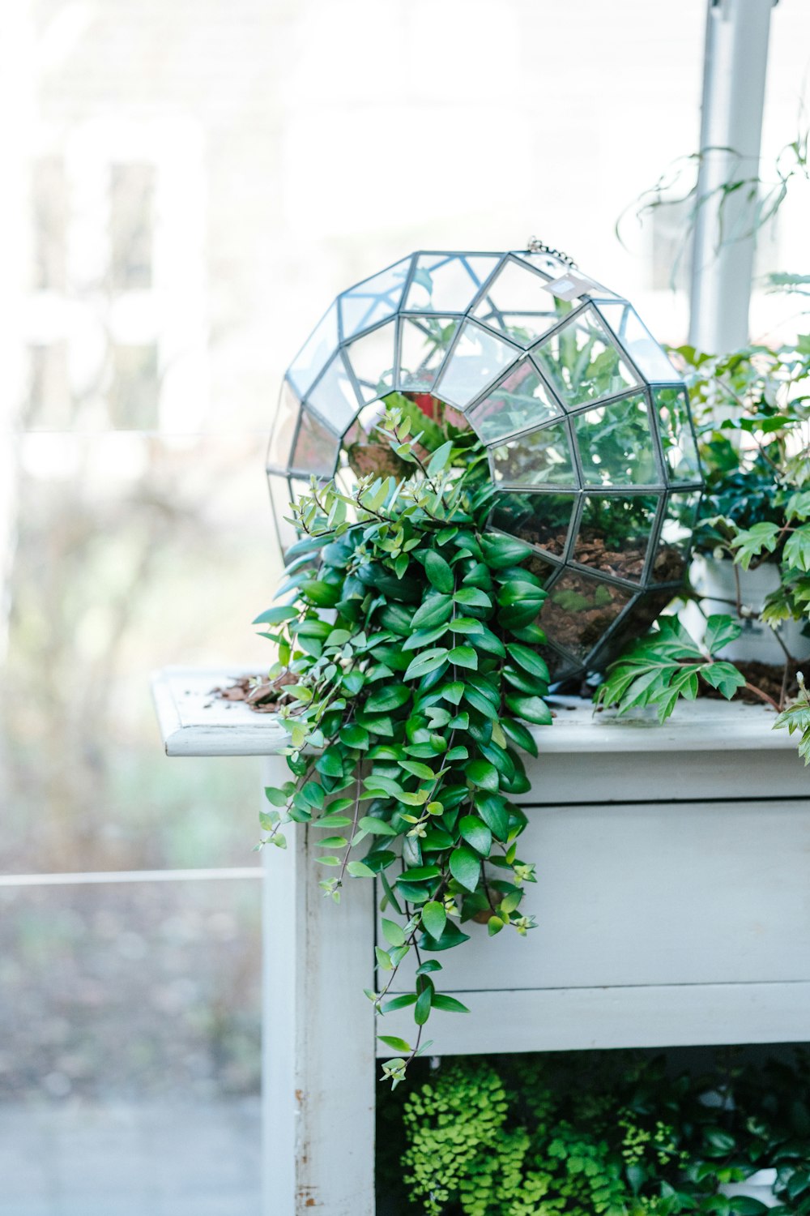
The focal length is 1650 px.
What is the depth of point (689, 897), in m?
1.048
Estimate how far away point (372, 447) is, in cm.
101.4
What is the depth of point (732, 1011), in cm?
105.8
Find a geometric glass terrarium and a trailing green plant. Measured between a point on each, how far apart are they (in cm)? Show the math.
Geometric glass terrarium: pixel (526, 415), depth ≈ 99.2 cm
Trailing green plant: pixel (413, 705), depth ≈ 97.0 cm
Offset across the image ≈ 18.6 cm
Depth offset = 99.2 − 97.0 = 2.2 cm
Total distance = √(offset across the image² + depth offset²) = √(18.6² + 2.2²) = 18.7 cm
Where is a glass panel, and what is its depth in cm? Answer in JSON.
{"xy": [583, 361], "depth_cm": 101.5}
